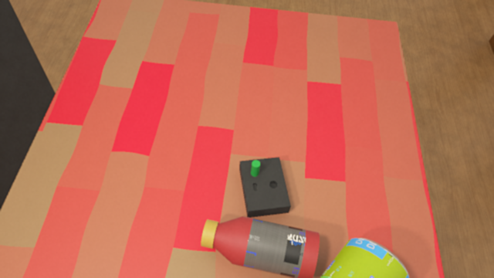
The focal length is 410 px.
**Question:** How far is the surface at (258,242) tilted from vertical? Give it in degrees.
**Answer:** approximately 74 degrees

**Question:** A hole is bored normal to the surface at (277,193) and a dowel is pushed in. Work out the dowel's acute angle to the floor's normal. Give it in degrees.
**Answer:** approximately 0 degrees

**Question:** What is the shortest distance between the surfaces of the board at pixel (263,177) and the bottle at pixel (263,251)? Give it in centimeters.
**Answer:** approximately 1.4 cm

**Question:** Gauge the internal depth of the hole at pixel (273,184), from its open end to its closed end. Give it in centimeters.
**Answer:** approximately 0.7 cm

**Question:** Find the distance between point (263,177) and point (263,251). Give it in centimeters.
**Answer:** approximately 10.9 cm

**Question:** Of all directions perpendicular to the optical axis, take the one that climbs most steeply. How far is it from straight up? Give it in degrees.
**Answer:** approximately 55 degrees

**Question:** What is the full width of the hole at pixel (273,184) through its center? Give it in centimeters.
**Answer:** approximately 1.1 cm

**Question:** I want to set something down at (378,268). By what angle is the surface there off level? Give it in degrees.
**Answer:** approximately 2 degrees

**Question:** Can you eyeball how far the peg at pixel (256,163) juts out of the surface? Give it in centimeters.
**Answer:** approximately 2.3 cm

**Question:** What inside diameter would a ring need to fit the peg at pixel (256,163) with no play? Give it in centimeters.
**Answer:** approximately 1.0 cm

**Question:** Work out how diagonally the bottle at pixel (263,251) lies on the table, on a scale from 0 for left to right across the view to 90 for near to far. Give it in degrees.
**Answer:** approximately 12 degrees

